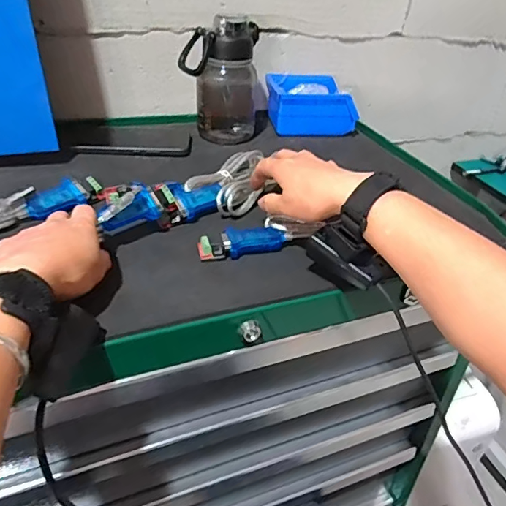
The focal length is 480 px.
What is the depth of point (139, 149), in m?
0.670
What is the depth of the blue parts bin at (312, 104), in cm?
79.7
